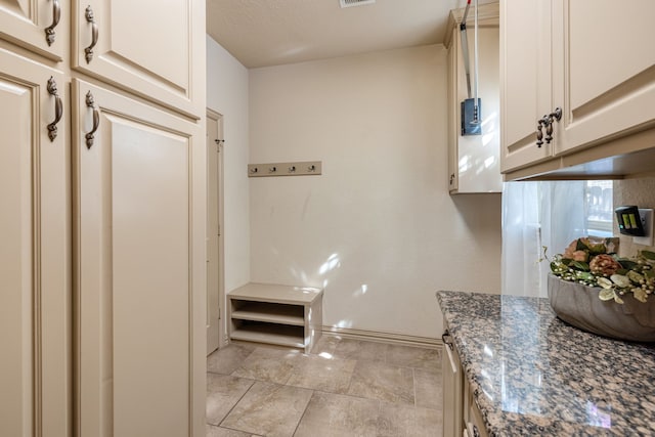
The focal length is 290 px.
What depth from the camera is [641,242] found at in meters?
1.05

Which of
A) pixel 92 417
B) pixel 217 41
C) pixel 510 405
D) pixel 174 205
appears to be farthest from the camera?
pixel 217 41

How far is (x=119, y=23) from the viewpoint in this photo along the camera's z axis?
0.81 meters

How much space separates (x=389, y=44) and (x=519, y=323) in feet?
8.20

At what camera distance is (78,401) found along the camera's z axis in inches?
28.8

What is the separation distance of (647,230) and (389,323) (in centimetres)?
205

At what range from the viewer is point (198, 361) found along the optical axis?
115cm

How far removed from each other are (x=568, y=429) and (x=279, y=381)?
6.44 ft

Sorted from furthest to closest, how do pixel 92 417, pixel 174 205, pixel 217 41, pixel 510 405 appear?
pixel 217 41
pixel 174 205
pixel 92 417
pixel 510 405

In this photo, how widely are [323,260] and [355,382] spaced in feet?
3.70

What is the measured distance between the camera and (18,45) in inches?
24.3

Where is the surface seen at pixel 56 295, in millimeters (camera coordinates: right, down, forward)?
(-646, 183, 691)

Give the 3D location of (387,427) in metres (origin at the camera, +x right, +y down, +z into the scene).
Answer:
(0.35, 1.22, 1.69)

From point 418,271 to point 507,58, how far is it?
75.6 inches

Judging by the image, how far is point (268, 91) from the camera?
3.02 metres

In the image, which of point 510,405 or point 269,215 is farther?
point 269,215

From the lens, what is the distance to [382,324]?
9.07 feet

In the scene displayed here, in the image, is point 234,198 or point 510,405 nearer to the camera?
point 510,405

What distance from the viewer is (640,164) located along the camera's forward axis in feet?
2.70

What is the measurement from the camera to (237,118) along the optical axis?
114 inches

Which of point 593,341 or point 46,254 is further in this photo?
point 593,341

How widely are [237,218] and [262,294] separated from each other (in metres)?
0.79

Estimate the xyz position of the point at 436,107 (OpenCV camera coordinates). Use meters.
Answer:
(0.98, -1.00, 2.61)
